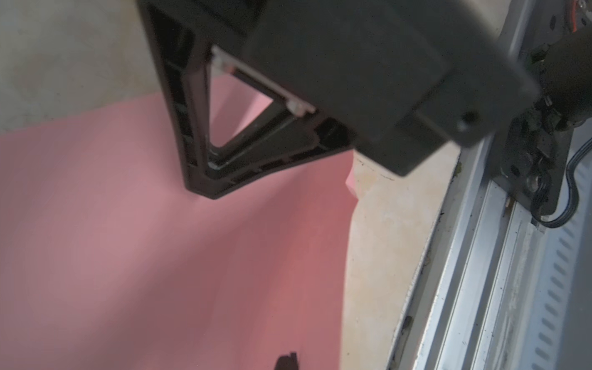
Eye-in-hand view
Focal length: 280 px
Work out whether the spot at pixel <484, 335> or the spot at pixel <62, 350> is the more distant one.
The spot at pixel <484, 335>
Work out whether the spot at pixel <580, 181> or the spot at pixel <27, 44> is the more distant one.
The spot at pixel <580, 181>
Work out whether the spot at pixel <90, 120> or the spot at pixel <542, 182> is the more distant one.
The spot at pixel <542, 182>
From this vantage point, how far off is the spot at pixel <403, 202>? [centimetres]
18.6 centimetres
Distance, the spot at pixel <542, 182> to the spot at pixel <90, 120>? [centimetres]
30.2 centimetres
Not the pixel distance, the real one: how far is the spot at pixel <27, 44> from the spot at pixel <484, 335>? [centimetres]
30.2 centimetres
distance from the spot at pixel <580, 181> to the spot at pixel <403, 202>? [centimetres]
20.2 centimetres
